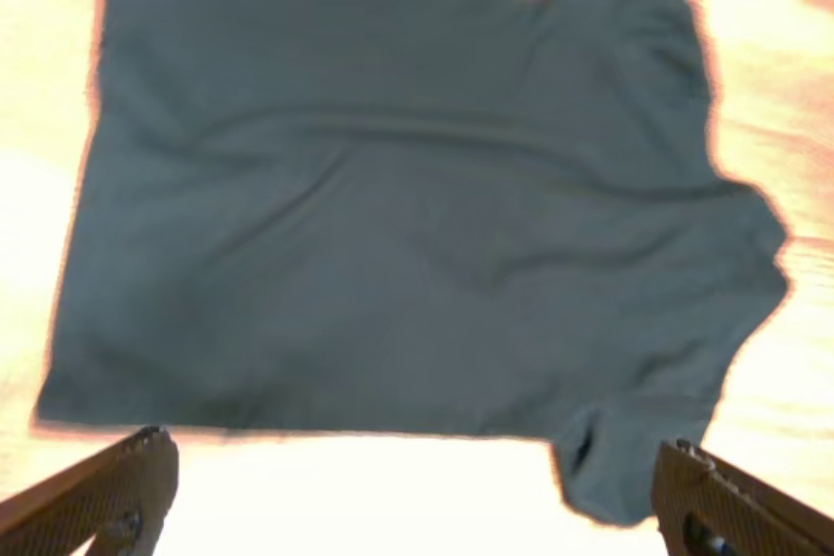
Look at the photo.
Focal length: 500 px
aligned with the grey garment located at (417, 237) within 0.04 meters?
no
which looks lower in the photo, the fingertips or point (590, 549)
In the photo, point (590, 549) appears lower than the fingertips.
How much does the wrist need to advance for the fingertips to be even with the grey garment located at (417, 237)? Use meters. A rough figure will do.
Along where the gripper points, the separation between its tips and the grey garment located at (417, 237) is 0.32 meters.
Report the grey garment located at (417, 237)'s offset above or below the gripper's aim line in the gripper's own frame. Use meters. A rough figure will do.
In the gripper frame, the vertical correction needed to align with the grey garment located at (417, 237) is 0.08 meters down.
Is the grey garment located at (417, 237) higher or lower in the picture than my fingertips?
The grey garment located at (417, 237) is higher in the picture.
